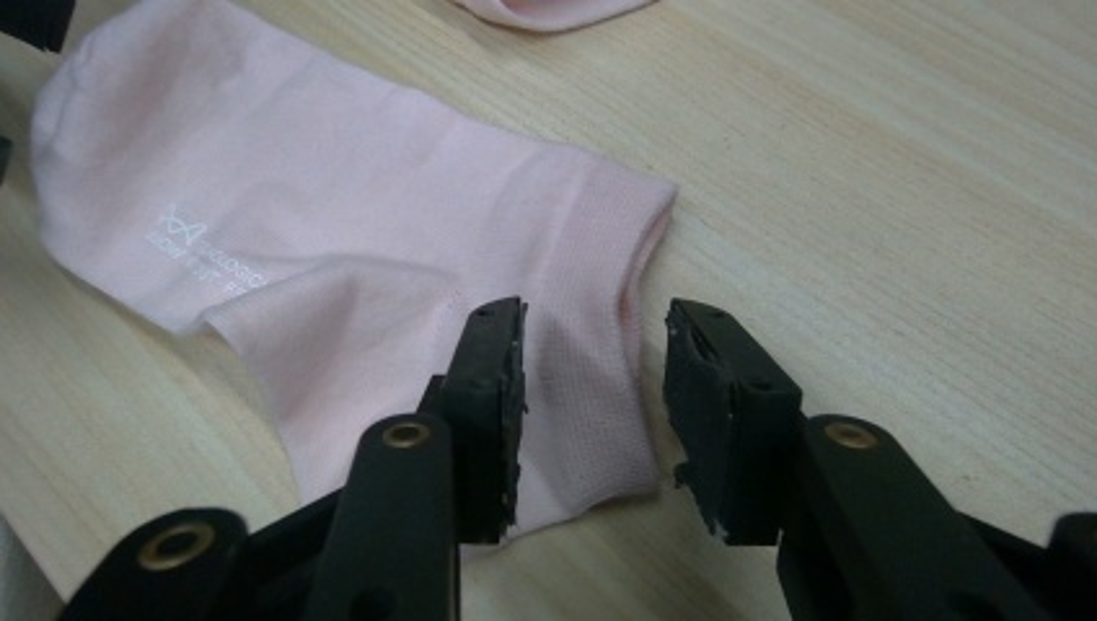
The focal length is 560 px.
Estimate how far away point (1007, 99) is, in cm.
12.5
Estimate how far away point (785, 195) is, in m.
0.12
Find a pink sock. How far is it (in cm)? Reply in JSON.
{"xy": [283, 203], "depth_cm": 13.3}
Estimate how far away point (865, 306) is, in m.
0.11
